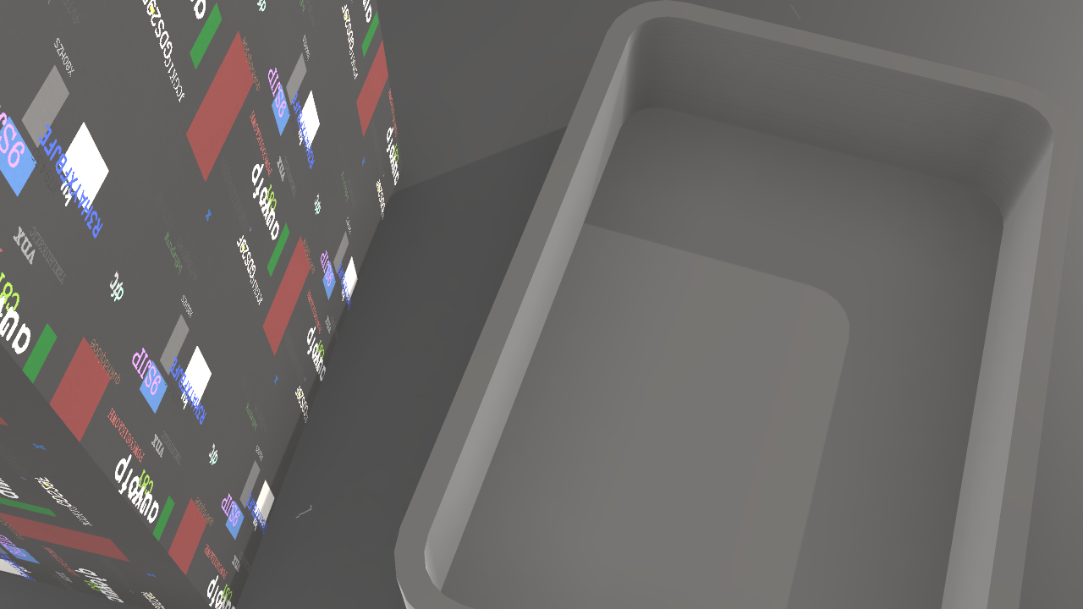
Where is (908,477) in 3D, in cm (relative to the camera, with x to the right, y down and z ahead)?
(10.5, 5.0, 33.9)

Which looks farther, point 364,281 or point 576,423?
point 364,281

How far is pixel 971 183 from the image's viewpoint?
0.39m

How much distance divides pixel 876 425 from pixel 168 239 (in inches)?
8.33

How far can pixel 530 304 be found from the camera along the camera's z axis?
0.33 m

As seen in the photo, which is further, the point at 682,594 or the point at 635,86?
the point at 635,86

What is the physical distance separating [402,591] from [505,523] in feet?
0.19

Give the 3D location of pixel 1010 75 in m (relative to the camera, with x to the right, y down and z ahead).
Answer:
(0.167, -0.082, 0.422)

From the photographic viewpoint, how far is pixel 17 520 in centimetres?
27.4

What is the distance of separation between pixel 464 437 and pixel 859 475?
0.12 m

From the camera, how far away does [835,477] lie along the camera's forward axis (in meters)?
0.34

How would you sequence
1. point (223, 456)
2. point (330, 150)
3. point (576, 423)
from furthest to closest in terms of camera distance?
point (576, 423)
point (330, 150)
point (223, 456)

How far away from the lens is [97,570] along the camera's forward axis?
29.7cm

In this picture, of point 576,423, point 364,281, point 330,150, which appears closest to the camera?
point 330,150

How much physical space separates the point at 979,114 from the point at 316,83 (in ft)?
0.67

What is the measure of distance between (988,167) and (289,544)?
24.7cm

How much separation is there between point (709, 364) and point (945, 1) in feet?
0.61

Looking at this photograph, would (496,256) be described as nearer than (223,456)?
No

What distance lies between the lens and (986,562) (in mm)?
287

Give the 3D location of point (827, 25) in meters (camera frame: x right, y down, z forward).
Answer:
(0.105, -0.102, 0.434)

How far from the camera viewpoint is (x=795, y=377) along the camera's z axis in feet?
1.17

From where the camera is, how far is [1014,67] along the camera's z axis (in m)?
0.42

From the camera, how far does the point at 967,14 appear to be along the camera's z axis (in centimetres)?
43.7
